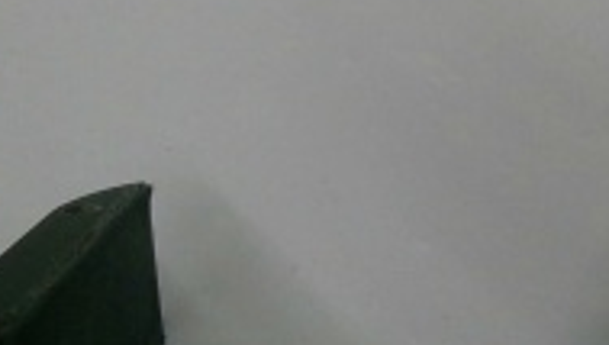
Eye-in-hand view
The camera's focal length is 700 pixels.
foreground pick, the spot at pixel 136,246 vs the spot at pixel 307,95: the spot at pixel 136,246
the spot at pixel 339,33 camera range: 5.0 in
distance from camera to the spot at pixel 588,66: 4.7 in
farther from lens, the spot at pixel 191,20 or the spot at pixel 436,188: the spot at pixel 191,20
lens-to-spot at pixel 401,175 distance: 4.4 in
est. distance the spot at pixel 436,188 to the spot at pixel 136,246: 1.9 in
